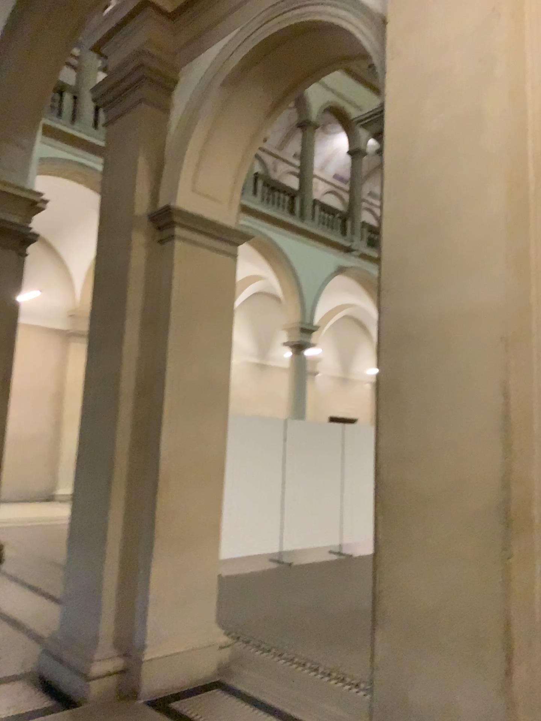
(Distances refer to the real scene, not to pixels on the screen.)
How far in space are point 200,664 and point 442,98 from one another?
3628 mm

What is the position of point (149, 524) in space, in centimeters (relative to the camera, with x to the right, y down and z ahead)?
(-80, 108, 393)

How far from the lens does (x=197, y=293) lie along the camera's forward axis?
4285 millimetres

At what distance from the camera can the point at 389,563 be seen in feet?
7.49

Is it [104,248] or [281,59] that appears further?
[104,248]

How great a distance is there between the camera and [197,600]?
13.4 ft

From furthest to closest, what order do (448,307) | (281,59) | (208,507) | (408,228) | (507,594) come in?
1. (208,507)
2. (281,59)
3. (408,228)
4. (448,307)
5. (507,594)

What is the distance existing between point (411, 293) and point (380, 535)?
0.96 metres

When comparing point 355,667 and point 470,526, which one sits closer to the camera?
point 470,526

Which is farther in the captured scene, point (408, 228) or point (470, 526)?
point (408, 228)

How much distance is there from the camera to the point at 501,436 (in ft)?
6.78

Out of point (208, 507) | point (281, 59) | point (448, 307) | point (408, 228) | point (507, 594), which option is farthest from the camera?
point (208, 507)

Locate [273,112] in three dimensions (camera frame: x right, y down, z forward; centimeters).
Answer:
(1, -176, 433)

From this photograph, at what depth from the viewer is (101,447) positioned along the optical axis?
13.1 feet

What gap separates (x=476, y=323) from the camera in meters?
2.18

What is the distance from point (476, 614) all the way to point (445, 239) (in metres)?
1.35

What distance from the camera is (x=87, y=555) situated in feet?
12.8

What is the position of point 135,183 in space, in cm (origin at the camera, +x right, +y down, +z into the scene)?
(-96, -124, 425)

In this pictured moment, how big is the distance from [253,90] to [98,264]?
1640 millimetres

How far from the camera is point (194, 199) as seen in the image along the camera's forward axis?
14.1ft

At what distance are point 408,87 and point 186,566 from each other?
3160 millimetres

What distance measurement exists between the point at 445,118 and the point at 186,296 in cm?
231

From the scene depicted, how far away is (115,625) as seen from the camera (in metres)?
3.85
